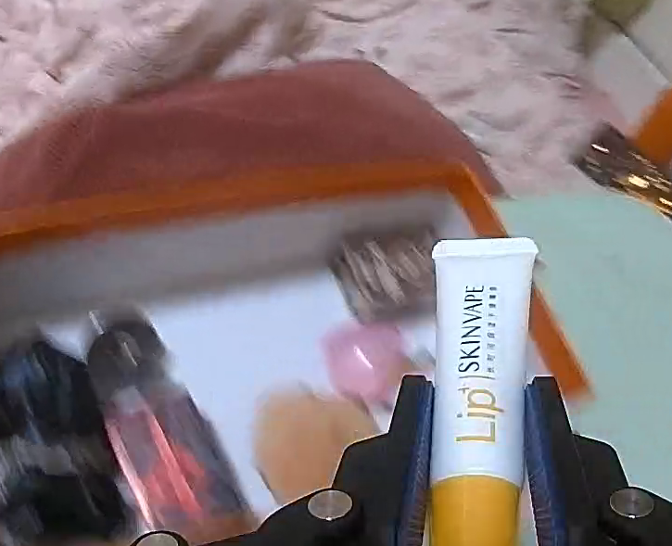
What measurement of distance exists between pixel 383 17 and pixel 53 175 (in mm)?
572

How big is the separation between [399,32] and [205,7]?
1.148ft

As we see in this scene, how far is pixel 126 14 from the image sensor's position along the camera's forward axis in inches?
17.67

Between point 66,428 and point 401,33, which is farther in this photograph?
point 401,33

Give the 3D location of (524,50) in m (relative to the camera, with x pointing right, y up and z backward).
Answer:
(0.266, 0.328, -0.764)

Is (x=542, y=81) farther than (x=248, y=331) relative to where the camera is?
Yes

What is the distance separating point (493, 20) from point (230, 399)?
0.734 m

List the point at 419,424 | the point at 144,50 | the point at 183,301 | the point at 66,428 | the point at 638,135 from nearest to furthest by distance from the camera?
1. the point at 419,424
2. the point at 66,428
3. the point at 183,301
4. the point at 144,50
5. the point at 638,135

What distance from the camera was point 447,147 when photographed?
369 millimetres

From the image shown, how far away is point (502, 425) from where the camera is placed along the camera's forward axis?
10.4 centimetres

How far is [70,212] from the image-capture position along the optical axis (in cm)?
22.7

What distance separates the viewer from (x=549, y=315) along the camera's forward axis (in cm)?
24.4

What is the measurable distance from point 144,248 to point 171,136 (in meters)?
0.097

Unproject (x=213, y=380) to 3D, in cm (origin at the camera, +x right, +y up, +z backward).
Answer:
(-5.9, -5.0, -26.6)

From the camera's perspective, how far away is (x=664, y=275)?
1.216 ft

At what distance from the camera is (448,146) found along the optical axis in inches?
14.53

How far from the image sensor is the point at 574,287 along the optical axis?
1.136ft

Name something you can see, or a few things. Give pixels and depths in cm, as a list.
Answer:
- orange box (199, 196): 24.5 cm
- white lip-cream tube (482, 335): 11.8 cm
- pink quilt (153, 1): 44.8 cm
- tan plush (310, 437): 24.2 cm
